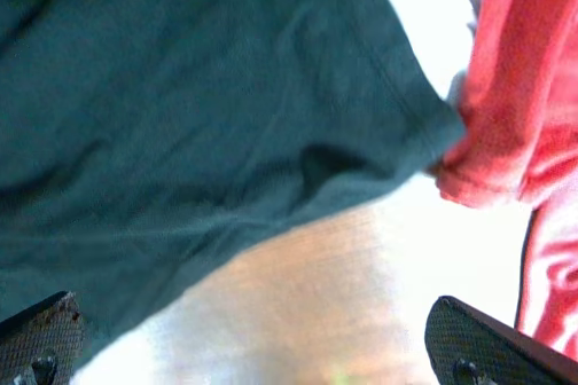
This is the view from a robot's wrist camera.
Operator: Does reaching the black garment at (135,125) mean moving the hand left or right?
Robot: Left
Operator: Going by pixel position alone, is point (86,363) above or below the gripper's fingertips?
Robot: Below
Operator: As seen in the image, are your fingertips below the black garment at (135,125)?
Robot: Yes
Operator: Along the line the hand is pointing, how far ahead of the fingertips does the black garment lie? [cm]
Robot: ~16.8 cm
